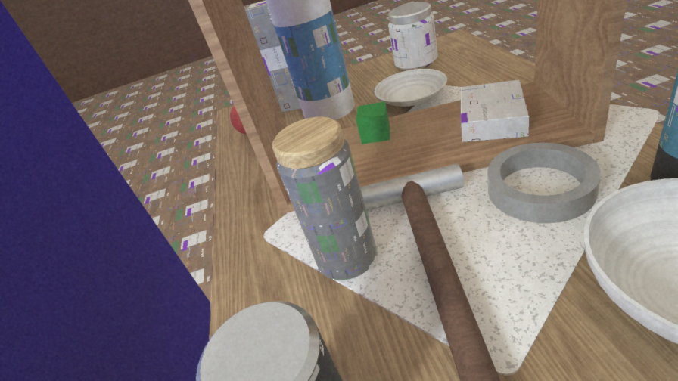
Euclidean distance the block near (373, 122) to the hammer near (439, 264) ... 24.1 centimetres.
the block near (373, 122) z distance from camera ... 52.8 centimetres.
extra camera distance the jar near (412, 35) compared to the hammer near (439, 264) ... 34.9 centimetres.
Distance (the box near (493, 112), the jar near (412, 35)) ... 27.6 centimetres.
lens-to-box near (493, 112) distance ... 48.0 centimetres.
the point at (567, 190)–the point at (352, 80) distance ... 45.8 centimetres.
